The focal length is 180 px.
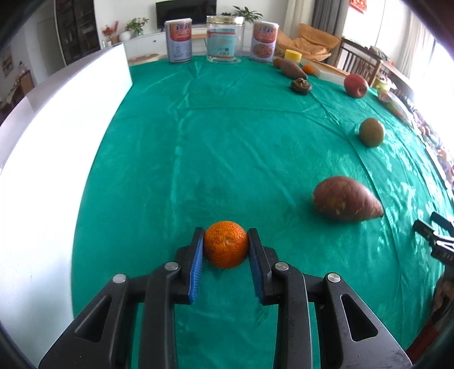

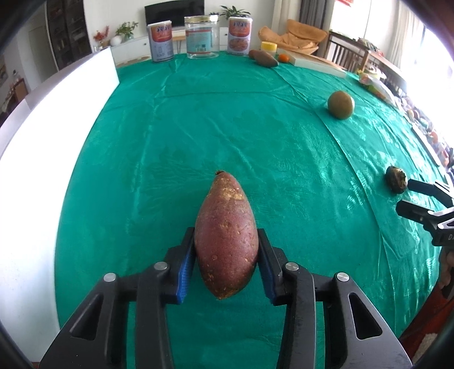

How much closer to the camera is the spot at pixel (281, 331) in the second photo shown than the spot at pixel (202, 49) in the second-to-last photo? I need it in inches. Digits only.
73.0
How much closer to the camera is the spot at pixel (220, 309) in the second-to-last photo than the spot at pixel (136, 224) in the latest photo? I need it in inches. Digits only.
1.1
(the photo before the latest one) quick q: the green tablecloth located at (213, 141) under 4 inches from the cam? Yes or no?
No.
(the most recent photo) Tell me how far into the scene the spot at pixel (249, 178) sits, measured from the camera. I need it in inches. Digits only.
6.2
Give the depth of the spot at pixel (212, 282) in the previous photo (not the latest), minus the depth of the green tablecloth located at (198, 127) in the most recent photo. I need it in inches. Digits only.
-3.3
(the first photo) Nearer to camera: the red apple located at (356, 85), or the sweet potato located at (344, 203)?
sweet potato
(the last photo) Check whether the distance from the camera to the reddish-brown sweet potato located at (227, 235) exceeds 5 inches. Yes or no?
No.
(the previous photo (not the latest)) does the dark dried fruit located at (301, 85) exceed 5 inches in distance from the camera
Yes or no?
Yes.
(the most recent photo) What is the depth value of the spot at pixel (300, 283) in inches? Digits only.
2.5
